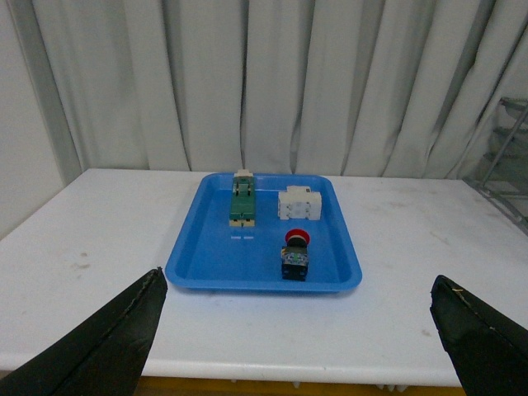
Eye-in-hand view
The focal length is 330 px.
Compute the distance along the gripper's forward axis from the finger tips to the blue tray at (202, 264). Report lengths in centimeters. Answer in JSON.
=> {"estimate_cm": 30}
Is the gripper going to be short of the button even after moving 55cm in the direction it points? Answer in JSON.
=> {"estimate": false}
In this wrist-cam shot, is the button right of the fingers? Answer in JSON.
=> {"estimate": true}
